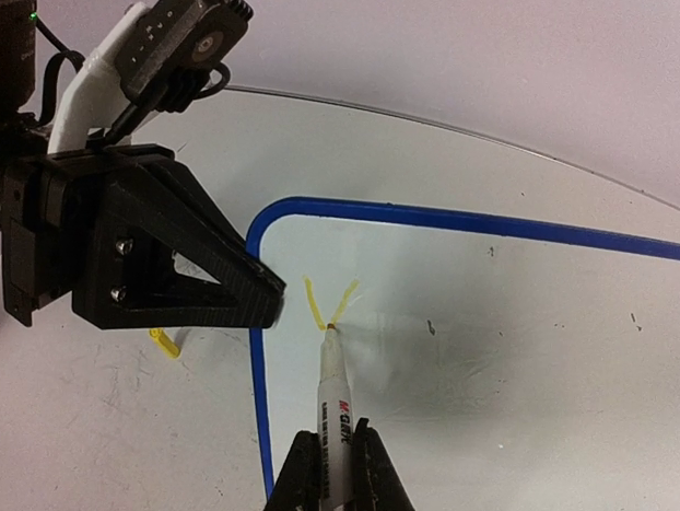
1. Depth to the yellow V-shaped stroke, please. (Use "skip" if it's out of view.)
Roughly 14.1cm
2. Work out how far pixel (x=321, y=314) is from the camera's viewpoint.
Roughly 14.2cm
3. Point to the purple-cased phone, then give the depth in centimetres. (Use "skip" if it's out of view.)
skip
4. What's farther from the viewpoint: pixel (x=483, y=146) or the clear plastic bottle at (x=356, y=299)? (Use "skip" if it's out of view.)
skip
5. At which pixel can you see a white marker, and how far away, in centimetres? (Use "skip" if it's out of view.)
(x=336, y=404), 9.9cm
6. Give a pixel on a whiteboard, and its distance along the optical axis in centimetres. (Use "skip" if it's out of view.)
(x=506, y=333), 12.7cm
